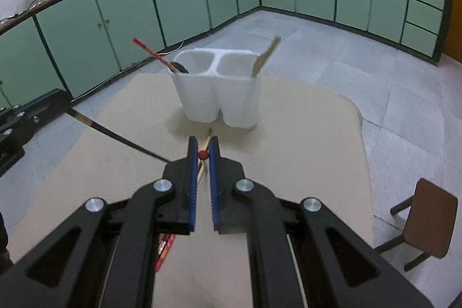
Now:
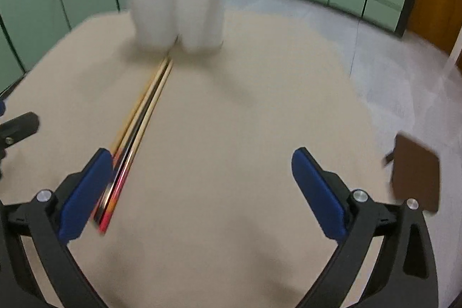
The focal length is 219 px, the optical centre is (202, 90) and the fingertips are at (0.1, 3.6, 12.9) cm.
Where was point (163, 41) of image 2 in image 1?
[207, 117]
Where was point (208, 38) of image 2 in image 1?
[245, 121]
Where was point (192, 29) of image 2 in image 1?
[231, 112]
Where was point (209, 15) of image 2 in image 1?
[245, 103]
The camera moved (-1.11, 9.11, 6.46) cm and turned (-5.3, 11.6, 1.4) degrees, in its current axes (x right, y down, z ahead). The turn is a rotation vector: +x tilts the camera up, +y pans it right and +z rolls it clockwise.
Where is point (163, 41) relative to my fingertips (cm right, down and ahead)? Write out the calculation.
In image 1: (207, 117)
Lens distortion: small
With the camera's turn undone = (207, 117) rotated by (5.3, -11.6, -1.4) degrees = (163, 97)
Parallax in y = 97 − 41 = 56 px
Pixels from centre = 97 − 90 = 7 px
Depth = (focal length × move down − pixels from centre × move ahead) ÷ parallax = (219 × 9.11 − 7 × 6.46) ÷ 56 = (1995.09 − 45.22) ÷ 56 = 1949.87 ÷ 56 = 34.8 cm
Right of the camera ≈ -6.5 cm
Down from the camera ≈ -7.9 cm
Offset = (right, down, depth) − fingertips = (-6.5, -7.9, 34.8) − (0.1, 3.6, 12.9) = (-6.6, -11.5, 21.9) cm
Is that point where the fingertips would close? no
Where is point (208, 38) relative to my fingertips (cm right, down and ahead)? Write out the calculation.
In image 1: (245, 121)
Lens distortion: small
With the camera's turn undone = (245, 121) rotated by (5.3, -11.6, -1.4) degrees = (200, 100)
Parallax in y = 100 − 38 = 62 px
Pixels from centre = 100 − 90 = 10 px
Depth = (focal length × move down − pixels from centre × move ahead) ÷ parallax = (219 × 9.11 − 10 × 6.46) ÷ 62 = (1995.09 − 64.6) ÷ 62 = 1930.49 ÷ 62 = 31.1 cm
Right of the camera = (x − centre x) × depth ÷ focal length = (208 − 202) × 31.1 ÷ 219 = 0.9 cm
Down from the camera = (y − centre y) × depth ÷ focal length = (38 − 90) × 31.1 ÷ 219 = -7.4 cm
Offset = (right, down, depth) − fingertips = (0.9, -7.4, 31.1) − (0.1, 3.6, 12.9) = (0.8, -11.0, 18.2) cm
Is that point where the fingertips would close? no
